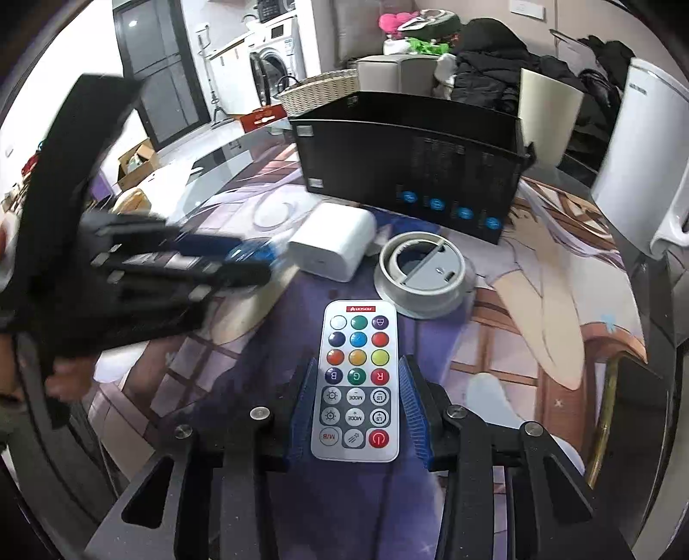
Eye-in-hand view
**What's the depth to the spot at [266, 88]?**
Approx. 1.101 m.

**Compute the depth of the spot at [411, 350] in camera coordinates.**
Approx. 0.135 m.

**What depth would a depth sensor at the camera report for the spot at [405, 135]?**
Approx. 0.143 m.

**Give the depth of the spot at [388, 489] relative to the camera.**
Approx. 0.096 m.

